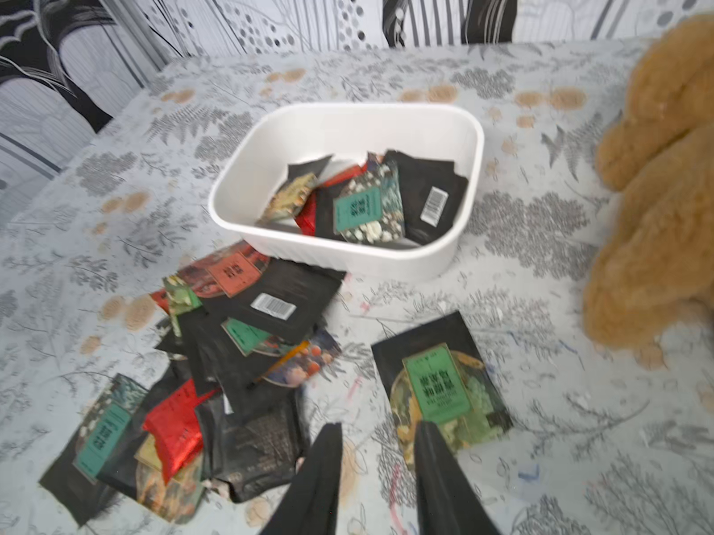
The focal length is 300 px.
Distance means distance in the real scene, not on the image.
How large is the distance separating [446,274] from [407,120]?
0.157 m

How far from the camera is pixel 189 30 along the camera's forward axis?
0.615 meters

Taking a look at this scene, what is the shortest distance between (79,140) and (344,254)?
662mm

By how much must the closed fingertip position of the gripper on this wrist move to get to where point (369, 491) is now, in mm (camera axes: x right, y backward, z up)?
(2, -111, -93)

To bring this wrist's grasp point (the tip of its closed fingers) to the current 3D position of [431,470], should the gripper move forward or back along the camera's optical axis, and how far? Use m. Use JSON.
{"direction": "back", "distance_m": 0.023}

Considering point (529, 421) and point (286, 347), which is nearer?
point (529, 421)

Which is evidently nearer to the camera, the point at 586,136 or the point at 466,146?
the point at 466,146

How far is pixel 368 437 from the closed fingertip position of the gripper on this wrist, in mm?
144

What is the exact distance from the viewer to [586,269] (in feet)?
0.778

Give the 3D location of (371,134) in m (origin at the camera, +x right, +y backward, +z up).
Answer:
(0.018, -0.342, 0.141)

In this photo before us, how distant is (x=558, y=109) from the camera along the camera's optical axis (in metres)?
0.330

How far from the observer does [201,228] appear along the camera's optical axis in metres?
0.384

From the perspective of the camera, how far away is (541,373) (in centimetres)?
21.1

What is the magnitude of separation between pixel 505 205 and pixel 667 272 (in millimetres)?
155

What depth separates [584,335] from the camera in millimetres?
215

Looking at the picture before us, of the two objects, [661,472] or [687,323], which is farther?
[687,323]

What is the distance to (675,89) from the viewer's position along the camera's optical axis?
189mm

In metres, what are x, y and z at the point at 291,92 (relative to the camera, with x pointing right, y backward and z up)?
(-0.103, -0.489, 0.260)

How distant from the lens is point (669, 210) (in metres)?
0.143

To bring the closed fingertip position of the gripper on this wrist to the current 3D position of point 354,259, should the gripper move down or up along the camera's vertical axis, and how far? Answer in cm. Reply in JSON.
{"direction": "up", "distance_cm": 5.7}

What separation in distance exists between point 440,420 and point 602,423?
105 millimetres

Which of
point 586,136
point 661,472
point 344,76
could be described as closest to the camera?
point 661,472

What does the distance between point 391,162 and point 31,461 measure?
0.412 metres

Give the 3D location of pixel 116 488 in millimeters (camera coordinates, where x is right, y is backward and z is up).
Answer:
(-184, -244, -158)

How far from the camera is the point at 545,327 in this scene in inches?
8.86

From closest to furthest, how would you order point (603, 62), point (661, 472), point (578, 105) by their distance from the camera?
point (661, 472)
point (578, 105)
point (603, 62)

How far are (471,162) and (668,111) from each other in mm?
135
